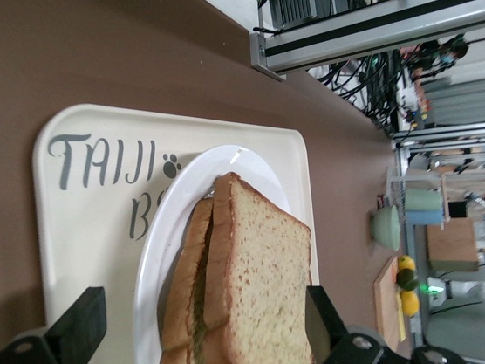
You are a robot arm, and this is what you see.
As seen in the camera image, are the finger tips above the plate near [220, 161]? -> No.
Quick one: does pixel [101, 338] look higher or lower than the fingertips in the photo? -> Lower.
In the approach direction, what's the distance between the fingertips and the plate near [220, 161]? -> Approx. 10.8 cm.
